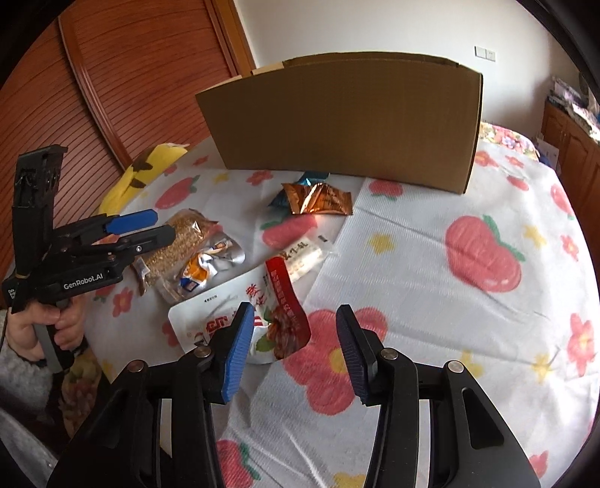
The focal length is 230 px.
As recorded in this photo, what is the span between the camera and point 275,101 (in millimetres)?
194

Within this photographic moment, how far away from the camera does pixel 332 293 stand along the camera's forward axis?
0.15m

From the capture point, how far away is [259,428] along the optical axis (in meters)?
0.10

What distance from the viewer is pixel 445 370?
2.43 inches

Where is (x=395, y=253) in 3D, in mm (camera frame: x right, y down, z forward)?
(74, 3, 158)

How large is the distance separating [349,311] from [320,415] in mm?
61

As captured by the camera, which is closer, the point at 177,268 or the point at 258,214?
the point at 177,268

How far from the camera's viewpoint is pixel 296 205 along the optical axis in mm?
183

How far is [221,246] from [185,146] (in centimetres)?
58.2

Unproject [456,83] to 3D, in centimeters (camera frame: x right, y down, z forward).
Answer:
(12.3, -12.4, 10.7)

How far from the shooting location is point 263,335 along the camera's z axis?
0.434ft

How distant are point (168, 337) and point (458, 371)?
18.3 centimetres

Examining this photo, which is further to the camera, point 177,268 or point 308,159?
point 308,159

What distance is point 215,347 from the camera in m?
0.08

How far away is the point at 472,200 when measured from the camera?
17.2 centimetres

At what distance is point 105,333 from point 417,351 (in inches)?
10.58

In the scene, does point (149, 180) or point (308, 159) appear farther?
point (149, 180)

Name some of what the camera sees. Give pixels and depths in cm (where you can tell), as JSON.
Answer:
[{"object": "copper foil packet", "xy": [318, 199], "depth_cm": 19.6}, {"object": "wooden wardrobe", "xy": [113, 74]}, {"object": "small white wrapped bar", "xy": [303, 254], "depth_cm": 15.8}]
